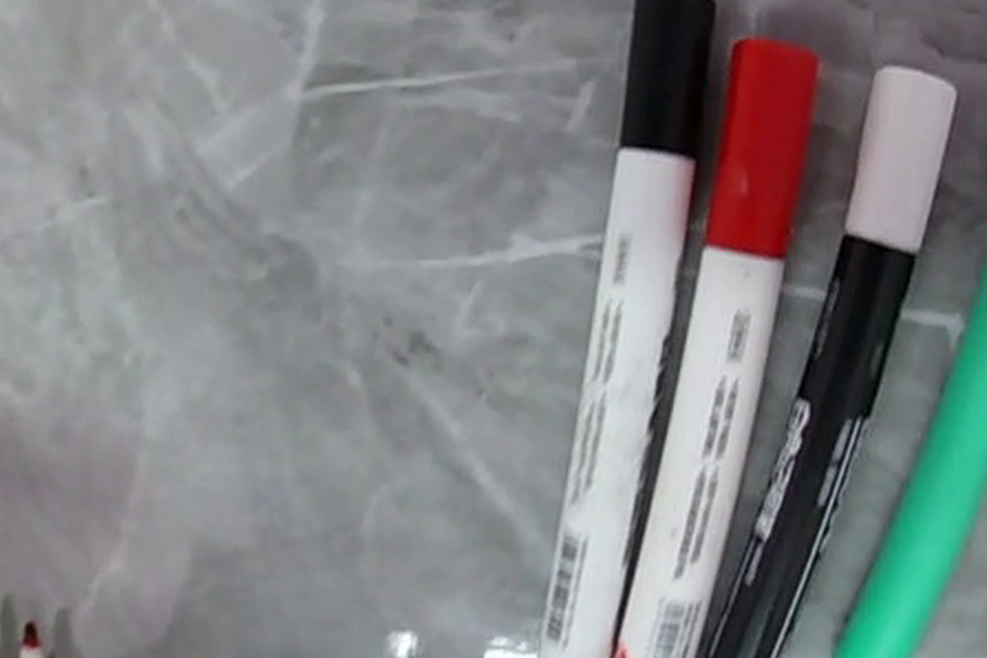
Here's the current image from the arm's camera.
[request] Using top-left origin pixel coordinates, which of the red cap at 765,135 or the black cap at 672,18 has the maximum vertical coordinate?
[reply] the red cap
[request] Sweeping your gaze up the frame from its lower edge, which would you notice first, the black cap at 672,18 or the red cap at 765,135?
[reply] the red cap
[request] From which side should air be blown at the black cap at 672,18 to move it toward the photo's middle, right or left?
[reply] right
[request] Moving sideways, through which edge could the black cap at 672,18 leave the frame only after the longer trip: left or right?
[reply] left
